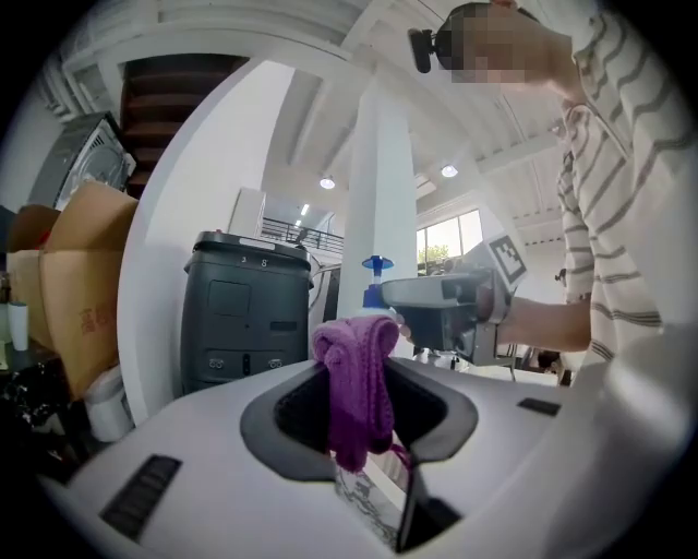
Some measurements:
<question>What's the depth of the spot at pixel (404,310) in this frame (millimetres)? No need to be exact. Spell it out.</question>
<answer>one hundred ninety-seven millimetres</answer>
<question>What's the depth of the spot at pixel (204,227) in this frame (millimetres)? No need to be exact. Spell it out.</question>
<answer>eight hundred nineteen millimetres</answer>
<question>What's the depth of the spot at pixel (343,162) in this frame (millimetres)? No need to be exact. Spell it out.</question>
<answer>four thousand six hundred seventy-six millimetres</answer>
<question>What's the depth of the spot at pixel (394,371) in this frame (millimetres)? No need to be exact. Spell it out.</question>
<answer>eighty-five millimetres</answer>
